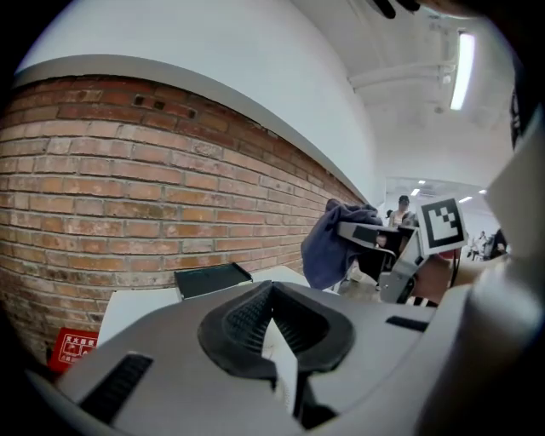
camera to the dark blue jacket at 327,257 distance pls roughly 207 mm
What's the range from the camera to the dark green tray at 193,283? roughly 343 mm
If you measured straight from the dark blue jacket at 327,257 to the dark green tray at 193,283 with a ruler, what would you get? roughly 393 mm
